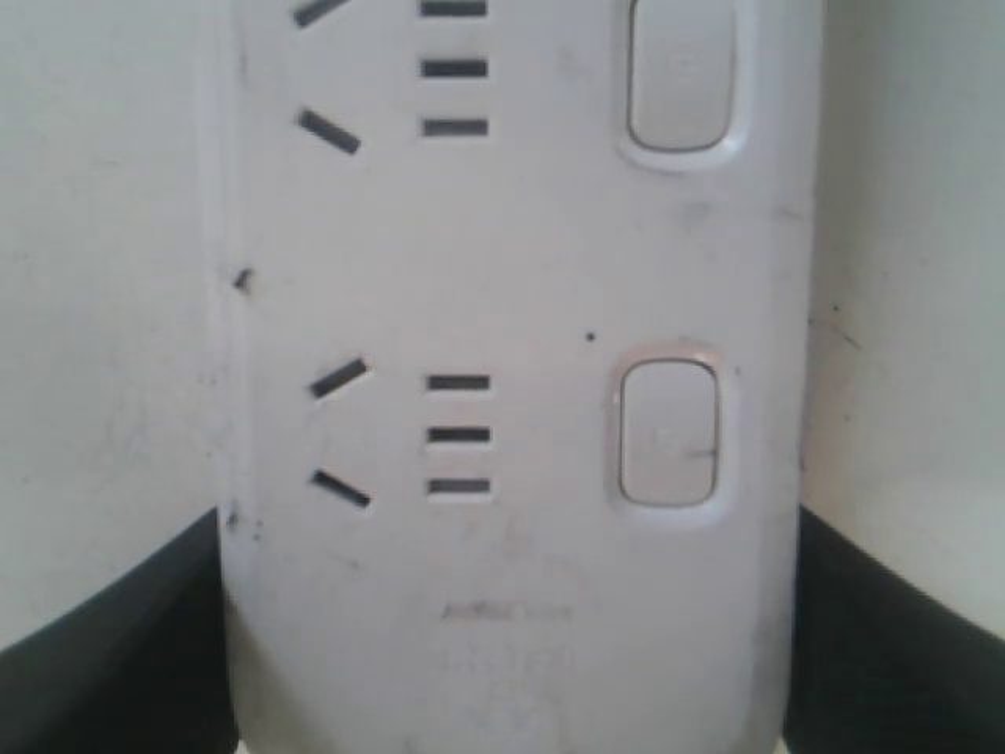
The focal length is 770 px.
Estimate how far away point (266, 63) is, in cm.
7.5
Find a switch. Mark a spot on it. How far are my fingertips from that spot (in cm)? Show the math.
Where the fingertips would meet: at (510, 548), depth ≈ 12.0 cm
Switch: at (668, 396), depth ≈ 7.8 cm
Forward = object depth - fingertip depth = 7.8 - 12.0 = -4.2 cm
Right of the fingertips ≈ 1.5 cm
Down from the fingertips ≈ -2.6 cm
Distance = sqrt(forward^2 + right^2 + down^2) = sqrt((-4.2)^2 + 1.5^2 + (-2.6)^2) = 5.2 cm
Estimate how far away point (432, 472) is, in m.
0.076
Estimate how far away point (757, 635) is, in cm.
8.0
